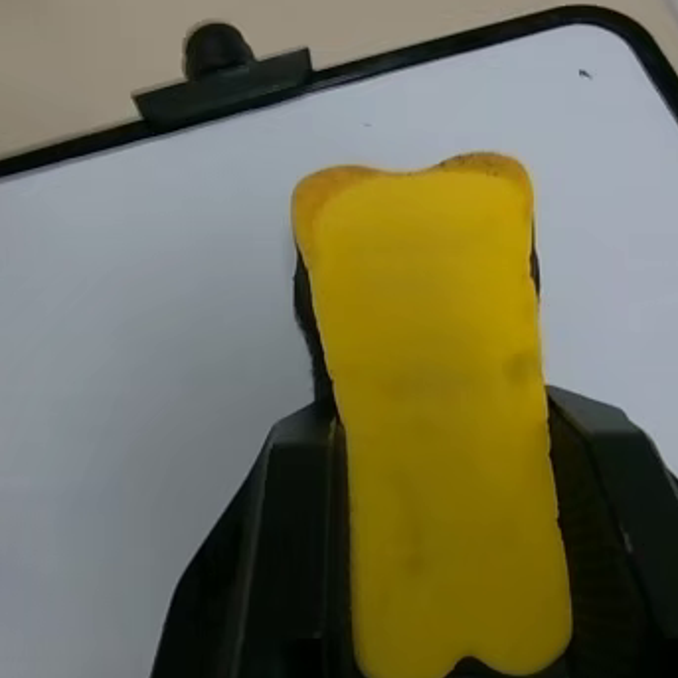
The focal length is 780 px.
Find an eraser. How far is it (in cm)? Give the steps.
Pixel: (437, 431)
Edges: (409, 172), (455, 666)
Apparent size = sqrt((455 - 409)^2 + (666 - 172)^2) = 496 px
Actual size ≈ 6.0 cm
Distance from the camera = focal length * actual size / apparent size = 780 * 6.0 / 496 = 9.4 cm
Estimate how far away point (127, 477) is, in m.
0.113
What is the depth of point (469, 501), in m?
0.085
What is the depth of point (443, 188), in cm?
10.0
